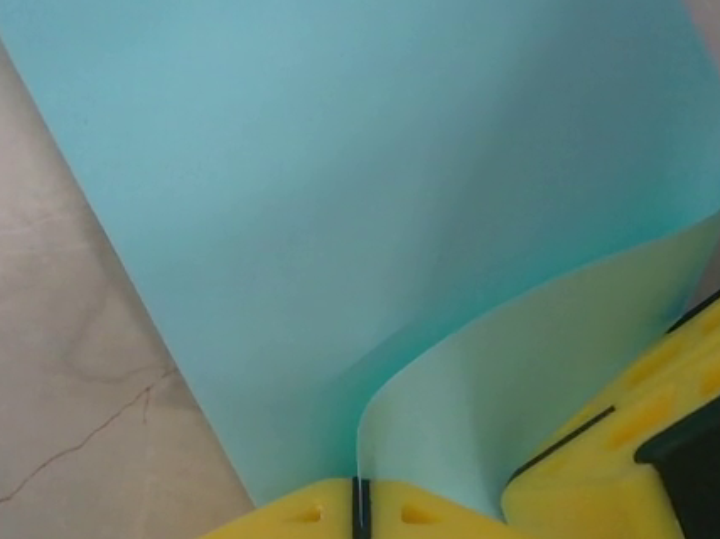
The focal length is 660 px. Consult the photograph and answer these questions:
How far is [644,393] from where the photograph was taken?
86mm

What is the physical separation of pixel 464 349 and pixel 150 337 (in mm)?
45

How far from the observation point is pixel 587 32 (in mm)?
106

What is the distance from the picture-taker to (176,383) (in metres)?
0.09

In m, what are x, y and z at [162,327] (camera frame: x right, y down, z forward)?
(-0.026, 0.008, 0.087)

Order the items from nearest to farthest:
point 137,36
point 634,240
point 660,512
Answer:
point 660,512
point 137,36
point 634,240

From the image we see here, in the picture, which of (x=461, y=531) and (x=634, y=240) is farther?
(x=634, y=240)

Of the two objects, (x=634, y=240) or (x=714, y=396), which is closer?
(x=714, y=396)

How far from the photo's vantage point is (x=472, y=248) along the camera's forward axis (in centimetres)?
10.0

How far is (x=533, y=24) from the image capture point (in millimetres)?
103

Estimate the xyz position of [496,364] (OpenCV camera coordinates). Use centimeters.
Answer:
(2.1, 1.4, 10.0)

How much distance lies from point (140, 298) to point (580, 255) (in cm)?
6.7

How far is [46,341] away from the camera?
8.3cm

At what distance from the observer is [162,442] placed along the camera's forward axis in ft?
0.29

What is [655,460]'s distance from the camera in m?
0.07

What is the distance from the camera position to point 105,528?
85 millimetres

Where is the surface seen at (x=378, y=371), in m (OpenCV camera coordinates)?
(0.003, 0.015, 0.096)

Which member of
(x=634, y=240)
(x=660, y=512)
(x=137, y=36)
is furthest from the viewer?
(x=634, y=240)

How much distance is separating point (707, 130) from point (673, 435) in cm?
6.9

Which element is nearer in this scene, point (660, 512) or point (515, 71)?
point (660, 512)

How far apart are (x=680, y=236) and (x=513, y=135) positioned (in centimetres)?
3.5

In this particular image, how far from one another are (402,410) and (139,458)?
37mm

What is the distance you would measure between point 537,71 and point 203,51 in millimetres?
51
